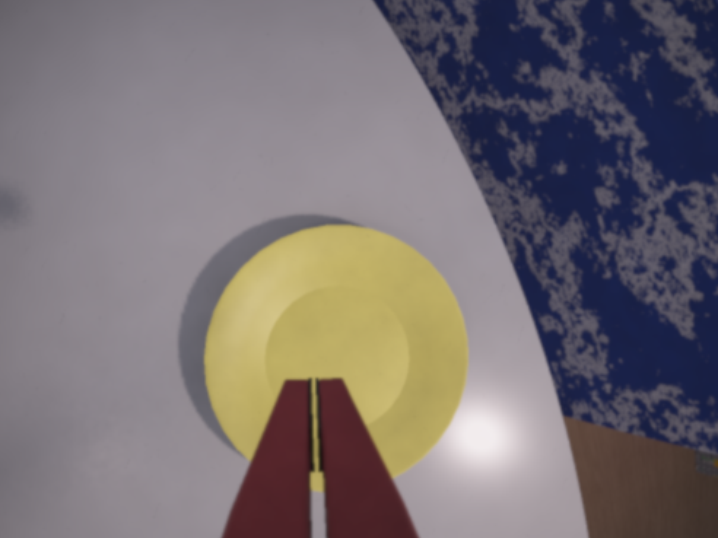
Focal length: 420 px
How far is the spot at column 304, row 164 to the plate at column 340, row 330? ~0.134 m
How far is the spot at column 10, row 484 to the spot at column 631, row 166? ~0.819 m
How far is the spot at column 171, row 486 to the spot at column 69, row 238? ~0.211 m
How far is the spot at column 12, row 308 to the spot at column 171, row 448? ~0.174 m
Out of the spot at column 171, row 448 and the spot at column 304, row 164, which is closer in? The spot at column 171, row 448 is in front.
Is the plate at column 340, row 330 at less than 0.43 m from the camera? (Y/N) Y
